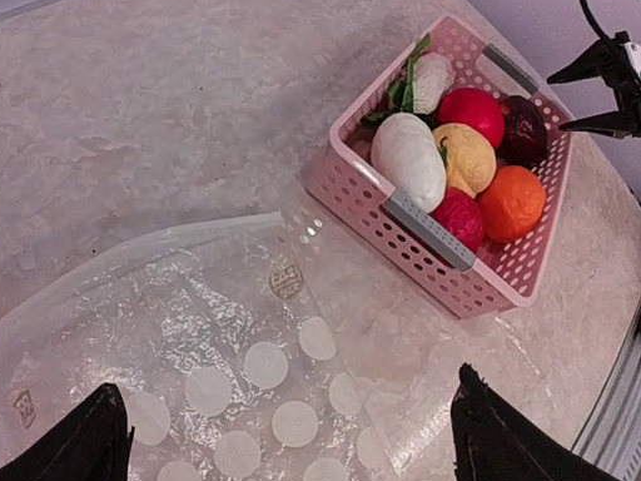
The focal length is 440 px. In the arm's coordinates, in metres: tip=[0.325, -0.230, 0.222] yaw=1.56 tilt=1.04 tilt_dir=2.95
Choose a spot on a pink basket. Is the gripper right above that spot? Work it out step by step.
Pink basket: at (495, 279)
Going straight down, the gripper lands at: (198, 423)
Error right in the picture ≈ 0.205 m
Error up in the picture ≈ 0.090 m
Picture right, in the arm's axes = (cos(yaw), sin(yaw)) = (cos(1.56), sin(1.56)) = (0.011, 1.000)
Picture up, in the arm's axes = (-sin(yaw), cos(yaw)) = (-1.000, 0.011)
Move = error right * picture right + error up * picture up = 0.205 * (0.011, 1.000) + 0.090 * (-1.000, 0.011) = (-0.088, 0.206) m
Target = tip + move = (0.325, -0.230) + (-0.088, 0.206) = (0.237, -0.024) m
Length of the move = sqrt((-0.088)^2 + 0.206^2) = 0.224 m
Lined up (within 0.02 m)? 0.224 >= 0.02, so no
